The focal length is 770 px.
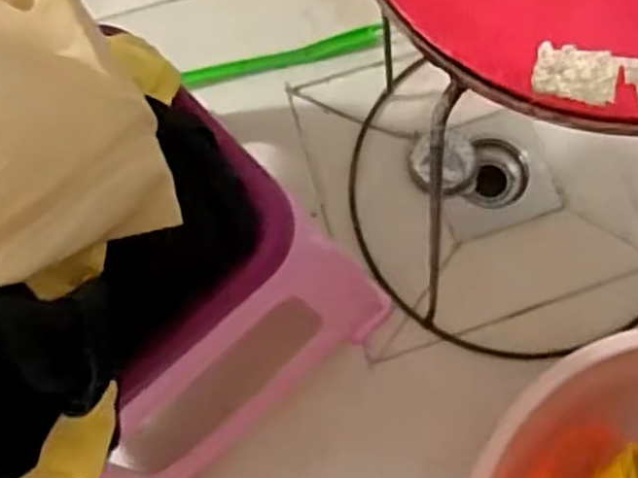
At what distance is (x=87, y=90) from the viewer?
0.388m

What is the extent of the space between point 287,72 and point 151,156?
0.453m

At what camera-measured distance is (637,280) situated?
0.736m

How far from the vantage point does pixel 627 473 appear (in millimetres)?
604

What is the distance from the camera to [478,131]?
788 mm

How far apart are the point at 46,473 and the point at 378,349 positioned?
0.382 m

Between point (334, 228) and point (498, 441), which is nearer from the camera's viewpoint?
point (498, 441)

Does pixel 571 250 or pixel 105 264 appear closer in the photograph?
pixel 105 264

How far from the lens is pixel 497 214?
2.572ft

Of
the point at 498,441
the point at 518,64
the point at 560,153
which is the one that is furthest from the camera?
the point at 560,153

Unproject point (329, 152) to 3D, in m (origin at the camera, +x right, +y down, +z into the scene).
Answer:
(0.012, -0.093, 0.822)

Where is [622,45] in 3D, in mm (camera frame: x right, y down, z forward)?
(130, -83, 309)

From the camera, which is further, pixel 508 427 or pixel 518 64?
pixel 508 427

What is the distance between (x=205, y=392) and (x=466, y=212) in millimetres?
303

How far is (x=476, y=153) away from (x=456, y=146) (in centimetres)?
2.2

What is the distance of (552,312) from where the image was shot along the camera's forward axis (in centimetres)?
73.9

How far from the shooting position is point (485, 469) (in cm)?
56.6

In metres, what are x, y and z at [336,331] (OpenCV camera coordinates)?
(0.018, 0.079, 0.679)

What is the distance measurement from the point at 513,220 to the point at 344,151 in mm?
194

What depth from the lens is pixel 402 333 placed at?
2.431 ft

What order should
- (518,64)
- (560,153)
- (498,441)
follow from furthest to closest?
1. (560,153)
2. (498,441)
3. (518,64)

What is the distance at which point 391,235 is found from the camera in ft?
2.554
